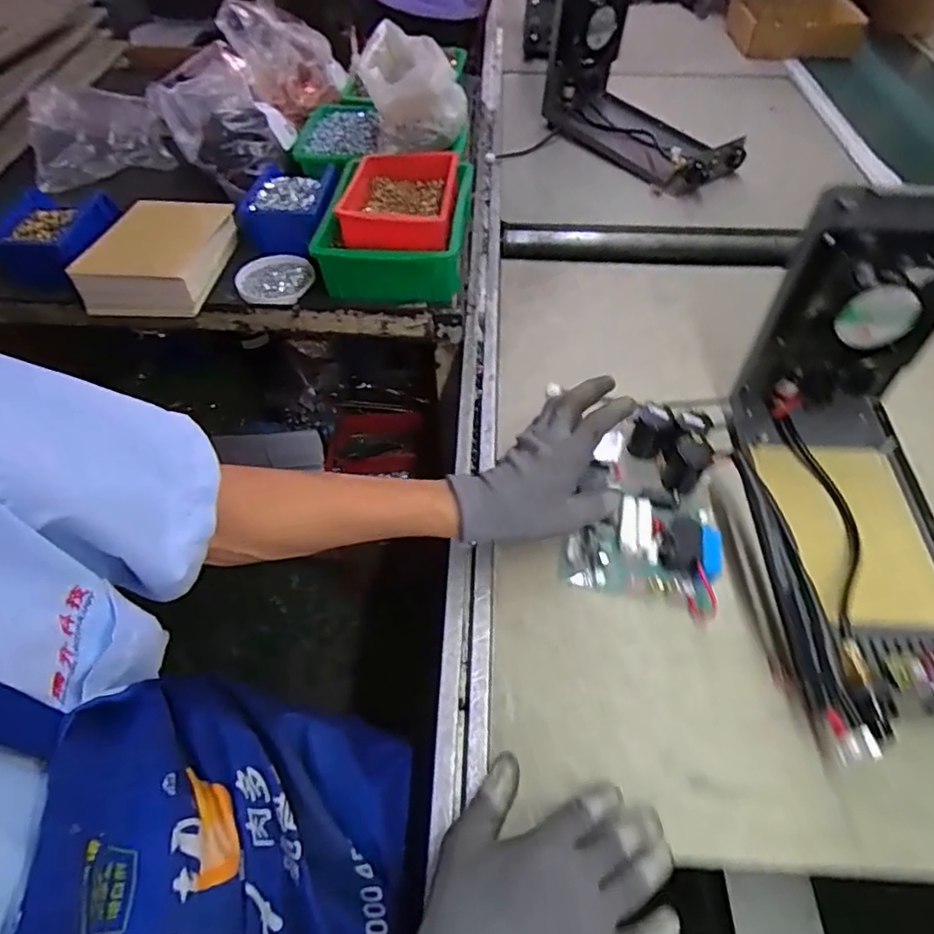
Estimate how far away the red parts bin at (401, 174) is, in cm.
78.1
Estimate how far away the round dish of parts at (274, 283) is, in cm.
78.0
